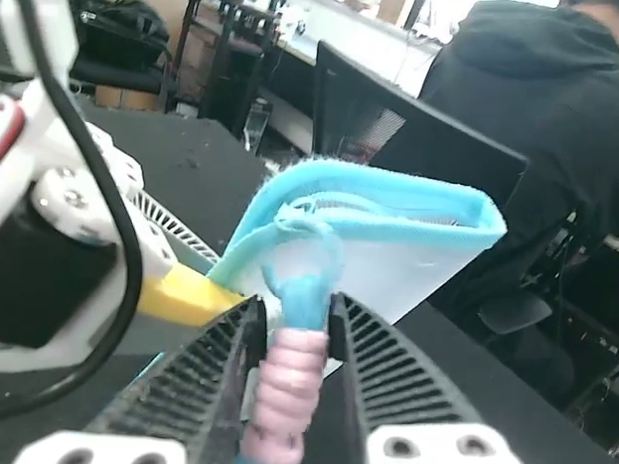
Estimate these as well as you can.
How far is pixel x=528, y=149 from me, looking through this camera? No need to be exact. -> I'd estimate 71 cm.
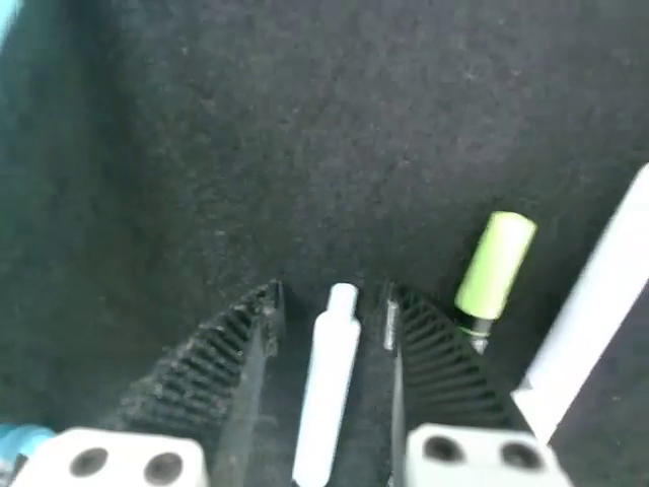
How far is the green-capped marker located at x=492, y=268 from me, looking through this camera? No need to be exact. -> I'd estimate 12 cm.
